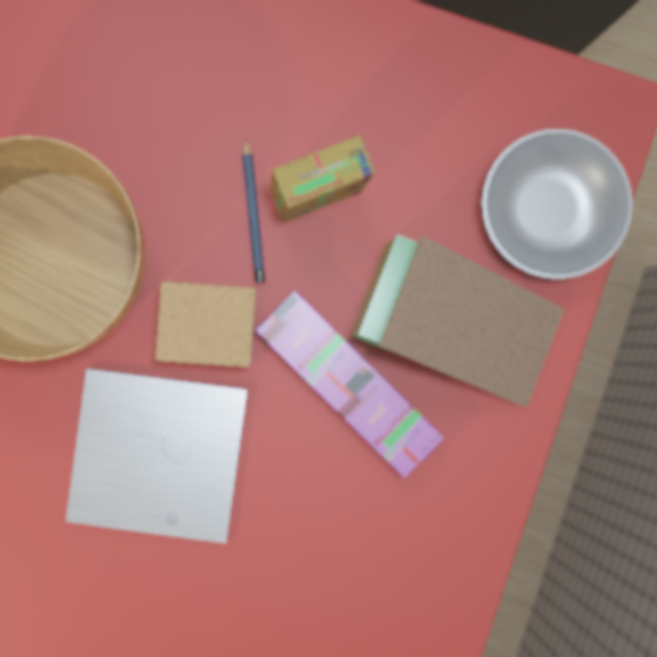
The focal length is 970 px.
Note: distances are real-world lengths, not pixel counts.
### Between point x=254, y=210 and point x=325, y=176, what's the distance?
10.5 centimeters.

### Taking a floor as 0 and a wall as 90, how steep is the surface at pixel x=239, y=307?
0 deg.

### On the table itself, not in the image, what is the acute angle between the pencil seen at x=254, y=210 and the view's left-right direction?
84 deg.

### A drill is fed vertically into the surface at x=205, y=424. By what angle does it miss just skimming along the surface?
90 deg.

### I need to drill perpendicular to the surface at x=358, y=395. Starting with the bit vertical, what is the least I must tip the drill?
0 deg.

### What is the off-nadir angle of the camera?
5 deg.

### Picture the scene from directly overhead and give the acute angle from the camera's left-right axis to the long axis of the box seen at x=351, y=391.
45 deg.

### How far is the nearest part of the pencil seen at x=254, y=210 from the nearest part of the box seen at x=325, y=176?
1.2 centimeters.

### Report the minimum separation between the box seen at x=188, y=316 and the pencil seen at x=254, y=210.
0.7 centimeters.

